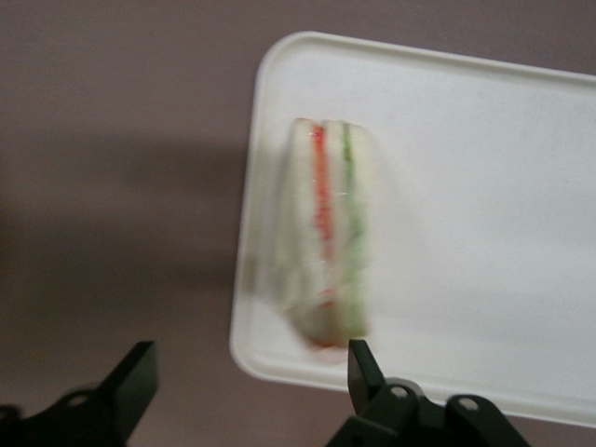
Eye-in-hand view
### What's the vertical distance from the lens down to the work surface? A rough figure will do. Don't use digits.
twenty-seven centimetres

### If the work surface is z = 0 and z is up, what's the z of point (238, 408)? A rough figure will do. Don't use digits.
zero centimetres

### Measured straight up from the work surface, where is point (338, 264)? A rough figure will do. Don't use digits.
five centimetres

